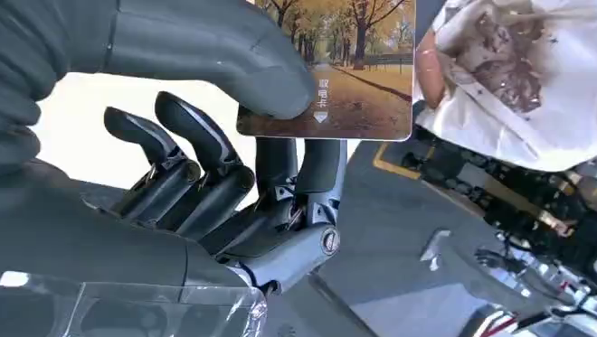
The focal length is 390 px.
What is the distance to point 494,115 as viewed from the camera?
2.802 ft

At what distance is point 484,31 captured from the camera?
894 millimetres

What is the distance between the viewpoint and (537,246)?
5.316 ft

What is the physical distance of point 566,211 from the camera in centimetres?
153.8

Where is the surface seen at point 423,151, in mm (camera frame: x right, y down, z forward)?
(776, -107, 2413)

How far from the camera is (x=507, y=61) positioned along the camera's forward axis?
2.776 ft

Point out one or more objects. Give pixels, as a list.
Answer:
- card [345, 32]

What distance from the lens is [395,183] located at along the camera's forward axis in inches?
97.80

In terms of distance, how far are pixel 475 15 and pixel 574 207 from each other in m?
1.040

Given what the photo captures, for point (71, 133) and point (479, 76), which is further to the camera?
point (479, 76)

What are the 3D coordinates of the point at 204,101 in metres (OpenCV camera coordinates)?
(-0.107, -0.077, 0.451)

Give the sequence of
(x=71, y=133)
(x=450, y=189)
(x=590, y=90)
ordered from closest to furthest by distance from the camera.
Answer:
(x=71, y=133) → (x=590, y=90) → (x=450, y=189)

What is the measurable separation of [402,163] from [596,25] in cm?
170.0

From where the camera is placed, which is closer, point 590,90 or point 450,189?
point 590,90

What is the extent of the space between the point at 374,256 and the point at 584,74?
6.818ft

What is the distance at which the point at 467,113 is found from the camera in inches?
35.50

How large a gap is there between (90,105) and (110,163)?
71 millimetres

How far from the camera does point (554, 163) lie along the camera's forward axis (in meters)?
0.795
